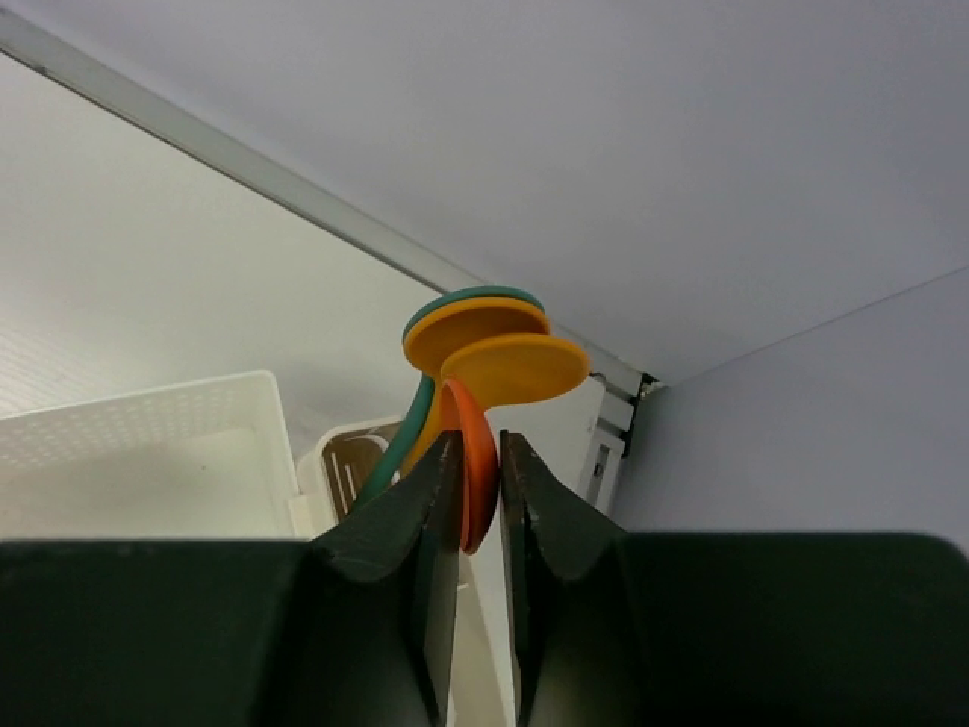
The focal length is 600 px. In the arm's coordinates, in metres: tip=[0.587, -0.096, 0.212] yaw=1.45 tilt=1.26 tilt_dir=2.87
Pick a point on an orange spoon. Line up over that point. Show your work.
Orange spoon: pixel (477, 455)
Where the gripper would land: (321, 522)
Gap right in the picture: about -0.007 m, ignoring height (the point only appears right of the landing spot because of the viewpoint)
Gap up in the picture: about -0.007 m, ignoring height (the point only appears above the landing spot because of the viewpoint)
Picture right, in the arm's axes = (cos(yaw), sin(yaw)) = (cos(1.45), sin(1.45)) = (0.121, 0.993)
Picture up, in the arm's axes = (-sin(yaw), cos(yaw)) = (-0.993, 0.121)
Move = gap right * picture right + gap up * picture up = -0.007 * (0.121, 0.993) + (-0.007) * (-0.993, 0.121) = (0.006, -0.008) m
New position = tip + move = (0.587, -0.096) + (0.006, -0.008) = (0.593, -0.104) m
Length of the move = sqrt(0.006^2 + (-0.008)^2) = 0.010 m
Lined up before the move (within 0.02 m)? 0.010 < 0.02, so yes
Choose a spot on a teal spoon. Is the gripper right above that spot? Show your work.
Teal spoon: pixel (401, 438)
Where the gripper would land: (321, 522)
Gap right in the picture: about -0.005 m, ignoring height (the point only appears right of the landing spot because of the viewpoint)
Gap up in the picture: about 0.010 m
Picture right, in the arm's axes = (cos(yaw), sin(yaw)) = (cos(1.45), sin(1.45)) = (0.121, 0.993)
Picture up, in the arm's axes = (-sin(yaw), cos(yaw)) = (-0.993, 0.121)
Move = gap right * picture right + gap up * picture up = -0.005 * (0.121, 0.993) + 0.010 * (-0.993, 0.121) = (-0.011, -0.004) m
New position = tip + move = (0.587, -0.096) + (-0.011, -0.004) = (0.576, -0.100) m
Length of the move = sqrt((-0.011)^2 + (-0.004)^2) = 0.012 m
Lined up (within 0.02 m)? 0.012 < 0.02, so yes
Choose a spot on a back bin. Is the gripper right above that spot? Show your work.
Back bin: pixel (352, 455)
Where the gripper would land: (321, 522)
Gap right in the picture: about -0.017 m, ignoring height (the point only appears right of the landing spot because of the viewpoint)
Gap up in the picture: about 0.008 m
Picture right, in the arm's axes = (cos(yaw), sin(yaw)) = (cos(1.45), sin(1.45)) = (0.121, 0.993)
Picture up, in the arm's axes = (-sin(yaw), cos(yaw)) = (-0.993, 0.121)
Move = gap right * picture right + gap up * picture up = -0.017 * (0.121, 0.993) + 0.008 * (-0.993, 0.121) = (-0.010, -0.016) m
New position = tip + move = (0.587, -0.096) + (-0.010, -0.016) = (0.577, -0.112) m
Length of the move = sqrt((-0.010)^2 + (-0.016)^2) = 0.019 m
Lined up (within 0.02 m)? 0.019 < 0.02, so yes
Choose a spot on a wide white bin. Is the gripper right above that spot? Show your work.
Wide white bin: pixel (150, 439)
Where the gripper would land: (321, 522)
Gap right in the picture: about -0.087 m
Gap up in the picture: about 0.031 m
Picture right, in the arm's axes = (cos(yaw), sin(yaw)) = (cos(1.45), sin(1.45)) = (0.121, 0.993)
Picture up, in the arm's axes = (-sin(yaw), cos(yaw)) = (-0.993, 0.121)
Move = gap right * picture right + gap up * picture up = -0.087 * (0.121, 0.993) + 0.031 * (-0.993, 0.121) = (-0.041, -0.083) m
New position = tip + move = (0.587, -0.096) + (-0.041, -0.083) = (0.546, -0.179) m
Length of the move = sqrt((-0.041)^2 + (-0.083)^2) = 0.093 m
Lined up (within 0.02 m)? 0.093 >= 0.02, so no
